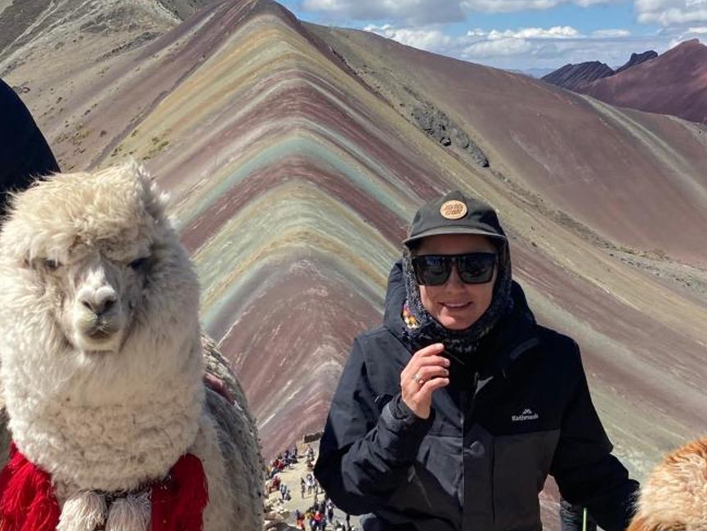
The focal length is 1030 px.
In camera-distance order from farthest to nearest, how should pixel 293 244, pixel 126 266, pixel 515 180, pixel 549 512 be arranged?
pixel 515 180
pixel 293 244
pixel 549 512
pixel 126 266

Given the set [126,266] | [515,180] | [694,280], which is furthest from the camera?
[515,180]

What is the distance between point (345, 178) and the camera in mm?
13335

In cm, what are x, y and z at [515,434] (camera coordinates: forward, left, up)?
(266, -43, -44)

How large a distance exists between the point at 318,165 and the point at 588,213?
19.3m

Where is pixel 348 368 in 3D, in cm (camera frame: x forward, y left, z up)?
(290, 1, -29)

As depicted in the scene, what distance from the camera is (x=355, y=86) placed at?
22.7 m

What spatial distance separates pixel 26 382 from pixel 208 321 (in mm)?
7132

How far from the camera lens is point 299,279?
9607 millimetres

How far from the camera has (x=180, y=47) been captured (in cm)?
2844

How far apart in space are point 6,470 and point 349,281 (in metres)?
7.22

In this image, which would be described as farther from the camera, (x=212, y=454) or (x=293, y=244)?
(x=293, y=244)

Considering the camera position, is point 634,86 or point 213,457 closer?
point 213,457

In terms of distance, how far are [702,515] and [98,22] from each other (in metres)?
38.2

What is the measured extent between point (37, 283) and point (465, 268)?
102 cm

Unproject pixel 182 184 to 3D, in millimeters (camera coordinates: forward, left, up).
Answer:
(14973, 2373, 1104)

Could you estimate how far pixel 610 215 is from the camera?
3124 cm

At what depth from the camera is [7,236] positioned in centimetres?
250

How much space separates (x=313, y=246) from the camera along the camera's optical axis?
10.3m

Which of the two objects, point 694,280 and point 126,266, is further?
point 694,280

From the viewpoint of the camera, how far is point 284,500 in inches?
267

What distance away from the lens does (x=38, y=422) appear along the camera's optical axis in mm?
2553

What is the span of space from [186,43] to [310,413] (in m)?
21.9
